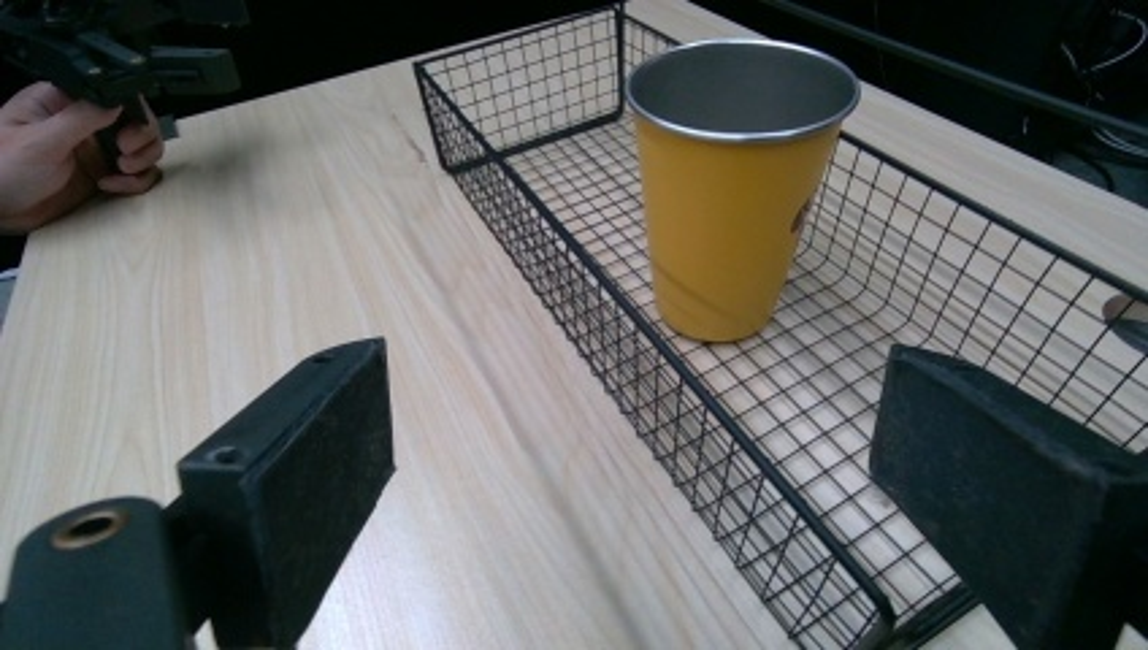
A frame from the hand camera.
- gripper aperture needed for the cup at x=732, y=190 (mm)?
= 67
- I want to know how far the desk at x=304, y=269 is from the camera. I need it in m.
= 0.350
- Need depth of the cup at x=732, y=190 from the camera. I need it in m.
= 0.210
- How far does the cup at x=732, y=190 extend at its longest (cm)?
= 12.1
